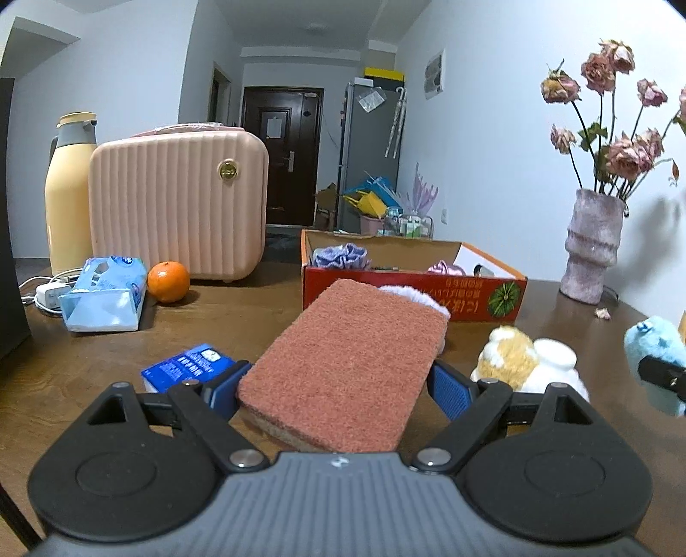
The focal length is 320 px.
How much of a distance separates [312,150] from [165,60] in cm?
273.1

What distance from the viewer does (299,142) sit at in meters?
4.33

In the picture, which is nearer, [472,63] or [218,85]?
[472,63]

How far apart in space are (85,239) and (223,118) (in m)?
3.81

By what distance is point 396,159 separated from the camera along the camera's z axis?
114.02 inches

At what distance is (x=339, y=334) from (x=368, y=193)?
2675 mm

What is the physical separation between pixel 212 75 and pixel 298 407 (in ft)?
12.15

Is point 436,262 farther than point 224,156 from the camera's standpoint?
Yes

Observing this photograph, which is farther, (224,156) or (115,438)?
(224,156)

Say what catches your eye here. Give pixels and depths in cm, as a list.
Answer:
- sponge (347, 364): 13.0 cm

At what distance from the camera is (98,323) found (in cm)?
29.9

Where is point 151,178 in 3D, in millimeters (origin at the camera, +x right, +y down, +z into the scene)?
(-282, -160, 396)

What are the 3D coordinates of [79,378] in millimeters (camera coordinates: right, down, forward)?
(-257, 90, 226)

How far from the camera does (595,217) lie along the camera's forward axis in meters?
0.49

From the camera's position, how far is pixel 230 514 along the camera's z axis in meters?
0.04

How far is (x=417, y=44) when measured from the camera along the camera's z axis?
2222 mm

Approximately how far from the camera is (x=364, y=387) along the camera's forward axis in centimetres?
12.1

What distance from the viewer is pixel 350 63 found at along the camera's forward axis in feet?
12.59
